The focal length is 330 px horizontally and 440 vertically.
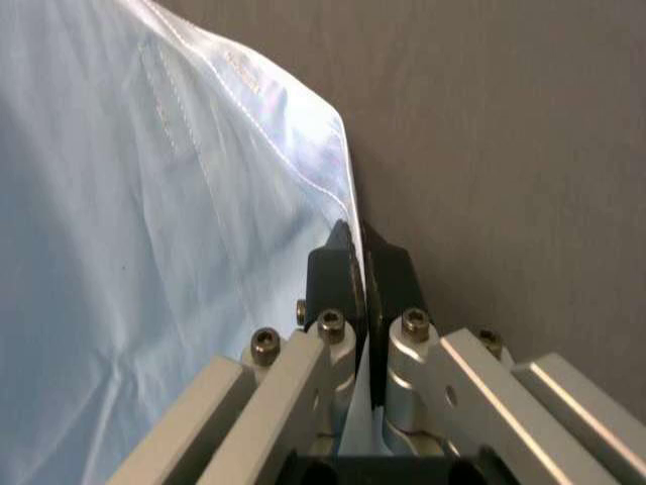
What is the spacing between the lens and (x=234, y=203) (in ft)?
0.550

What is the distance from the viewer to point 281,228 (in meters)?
0.163

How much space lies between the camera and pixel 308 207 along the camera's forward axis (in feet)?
0.517

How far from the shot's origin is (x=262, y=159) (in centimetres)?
16.5

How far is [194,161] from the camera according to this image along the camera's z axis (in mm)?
173

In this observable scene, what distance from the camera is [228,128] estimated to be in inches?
6.62

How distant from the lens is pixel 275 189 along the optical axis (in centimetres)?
16.3

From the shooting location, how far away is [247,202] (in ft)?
0.546
